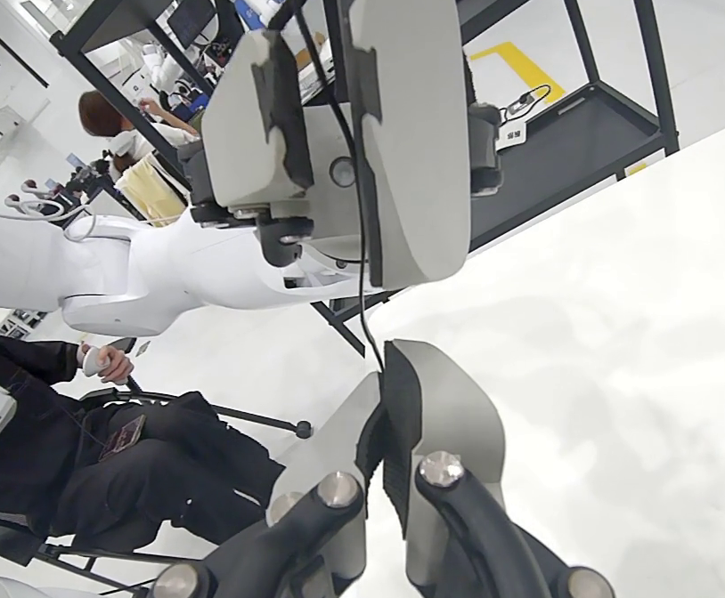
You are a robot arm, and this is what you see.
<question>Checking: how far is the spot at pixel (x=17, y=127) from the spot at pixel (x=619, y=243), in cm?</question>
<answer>535.8 cm.</answer>
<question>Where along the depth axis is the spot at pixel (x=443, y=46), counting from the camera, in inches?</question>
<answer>3.0 in.</answer>
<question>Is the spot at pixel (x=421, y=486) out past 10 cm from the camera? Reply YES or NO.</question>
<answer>NO.</answer>
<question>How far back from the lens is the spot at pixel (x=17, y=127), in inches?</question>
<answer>166.1 in.</answer>
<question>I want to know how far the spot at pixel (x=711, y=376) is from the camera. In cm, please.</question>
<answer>27.2 cm.</answer>
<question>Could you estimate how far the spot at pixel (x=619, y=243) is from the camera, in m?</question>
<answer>0.397 m.</answer>
